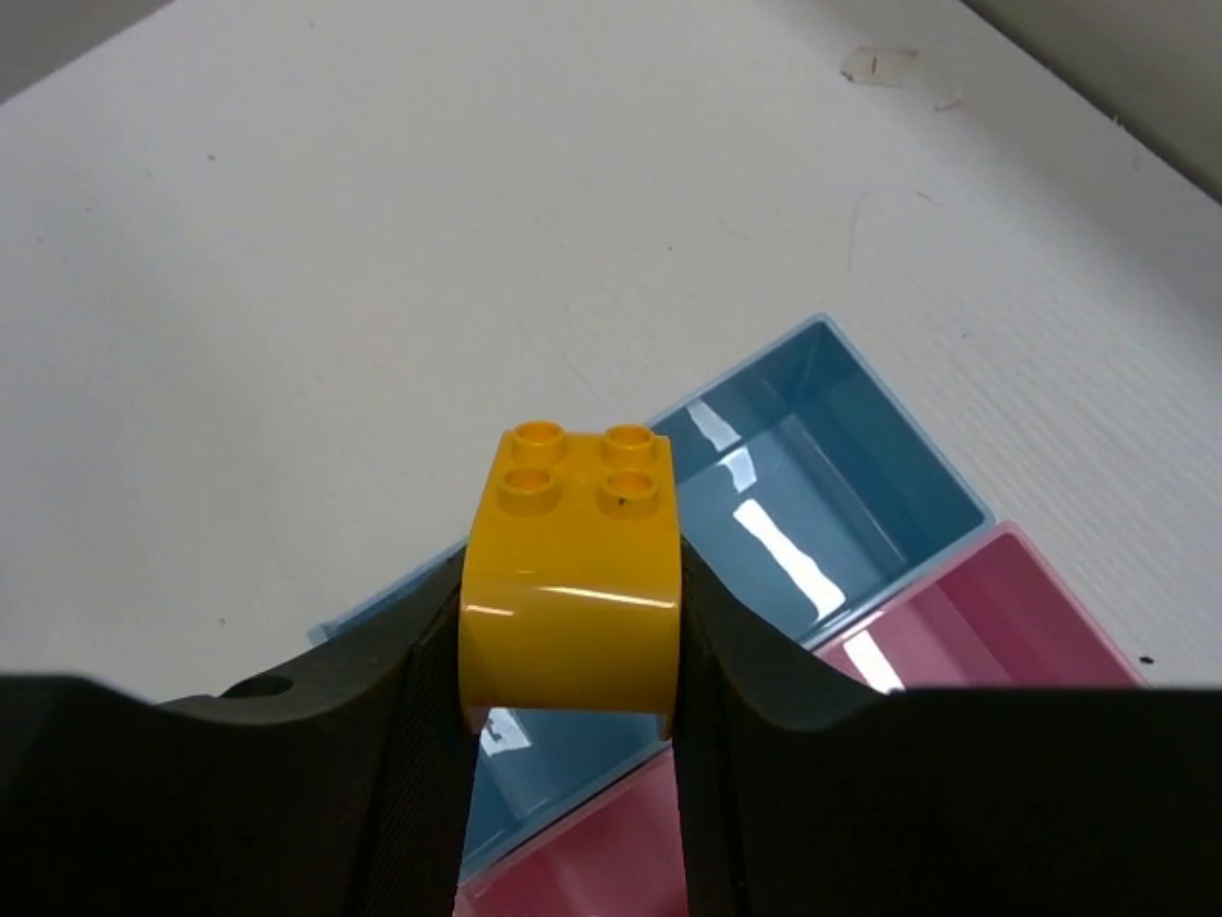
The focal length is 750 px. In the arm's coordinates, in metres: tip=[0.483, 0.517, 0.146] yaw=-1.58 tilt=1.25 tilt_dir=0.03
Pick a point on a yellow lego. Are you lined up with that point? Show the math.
Yellow lego: pixel (569, 574)
Where the gripper would land if it went straight down: (579, 553)
Offset right in the image ≈ 0.005 m
Offset up in the image ≈ -0.013 m
Image right, in the arm's axes = (cos(yaw), sin(yaw)) = (cos(-1.58), sin(-1.58)) = (-0.009, -1.000)
Image up, in the arm's axes = (-sin(yaw), cos(yaw)) = (1.000, -0.009)
Move = offset right × image right + offset up × image up = 0.005 × (-0.009, -1.000) + (-0.013) × (1.000, -0.009) = (-0.013, -0.005) m
New position = tip + move = (0.483, 0.517) + (-0.013, -0.005) = (0.470, 0.512) m
Distance to move = √((-0.013)² + (-0.005)²) = 0.014 m
Lined up (within 0.02 m)? 0.014 < 0.02, so yes
